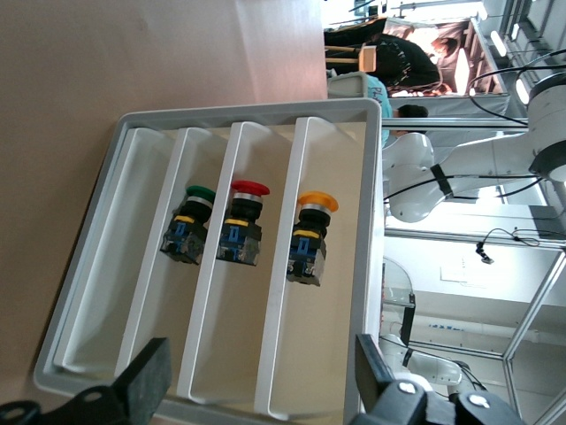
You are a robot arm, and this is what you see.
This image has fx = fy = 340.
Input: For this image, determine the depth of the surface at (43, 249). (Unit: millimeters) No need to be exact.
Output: around 311mm
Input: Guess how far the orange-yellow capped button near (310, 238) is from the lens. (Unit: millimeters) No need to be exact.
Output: around 293mm
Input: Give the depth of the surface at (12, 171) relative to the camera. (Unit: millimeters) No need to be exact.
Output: around 281mm
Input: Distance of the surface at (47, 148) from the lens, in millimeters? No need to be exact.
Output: around 307mm
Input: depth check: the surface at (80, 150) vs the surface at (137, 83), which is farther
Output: the surface at (137, 83)
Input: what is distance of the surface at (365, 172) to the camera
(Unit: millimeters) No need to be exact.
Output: around 285mm
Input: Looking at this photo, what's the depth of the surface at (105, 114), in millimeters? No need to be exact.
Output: around 366mm
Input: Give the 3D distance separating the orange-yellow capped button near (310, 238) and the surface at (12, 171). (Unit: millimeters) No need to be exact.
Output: around 254mm
